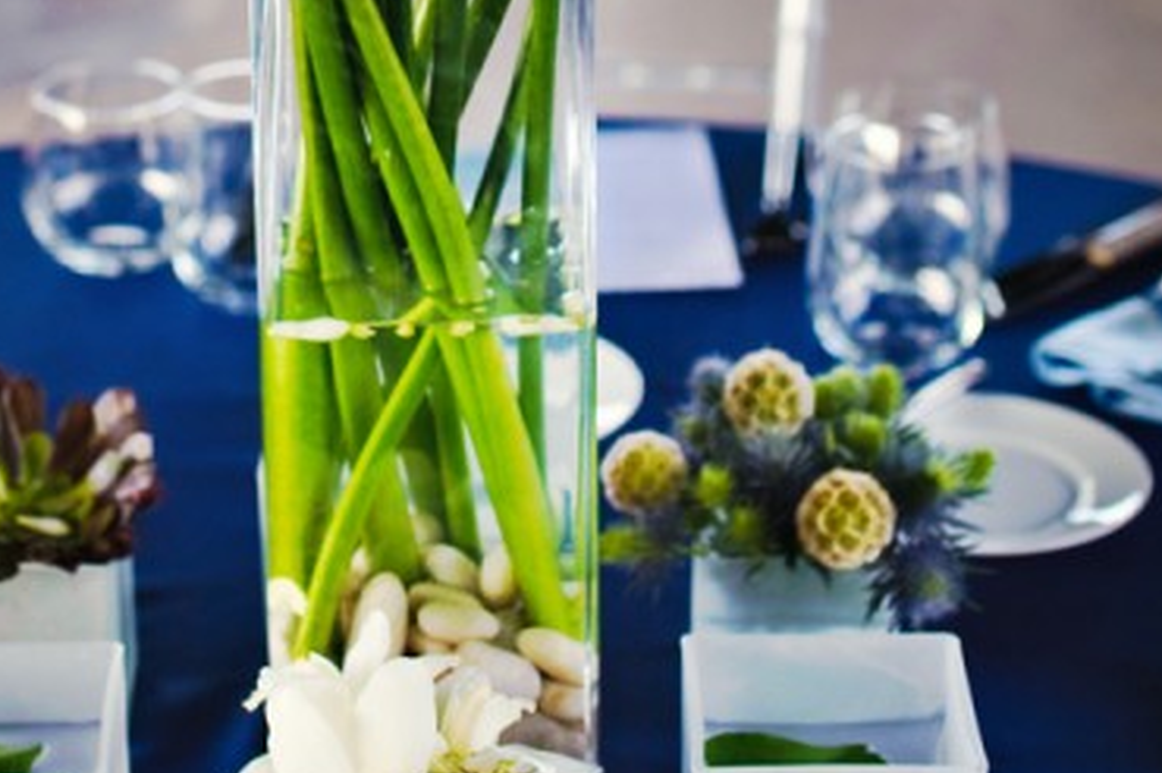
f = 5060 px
1. Set the gripper width for the drinking glass at column 906, row 224: how wide is it?
approx. 0.07 meters
2. What's the biggest dimension of the drinking glass at column 906, row 224?
approx. 0.10 meters
3. what depth is the drinking glass at column 906, row 224 at
approx. 1.81 meters
4. Give the 3D distance separating the drinking glass at column 906, row 224 and the tall glass cylinder vase at column 431, row 278.
approx. 0.40 meters
